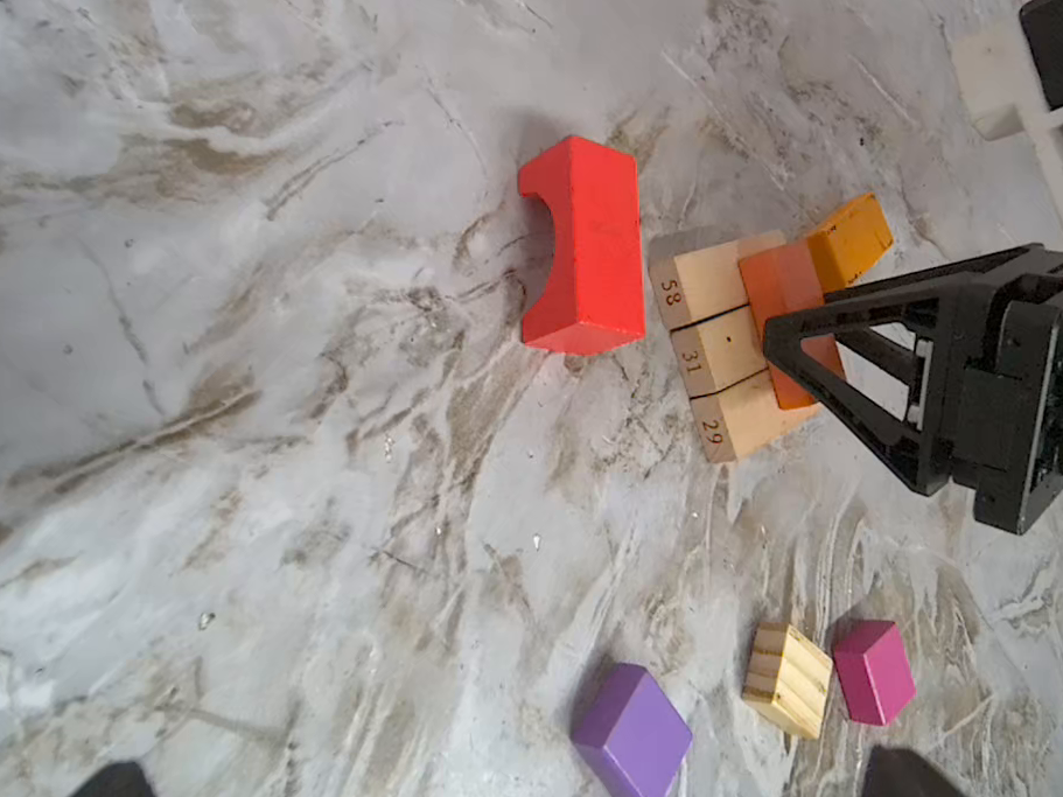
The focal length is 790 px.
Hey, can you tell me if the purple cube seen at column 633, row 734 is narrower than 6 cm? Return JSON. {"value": true}
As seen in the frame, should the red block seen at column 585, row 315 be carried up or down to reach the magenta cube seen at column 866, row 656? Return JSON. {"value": "down"}
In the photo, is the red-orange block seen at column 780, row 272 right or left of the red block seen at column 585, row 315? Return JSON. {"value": "right"}
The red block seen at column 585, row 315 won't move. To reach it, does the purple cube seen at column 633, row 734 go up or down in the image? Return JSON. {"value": "up"}
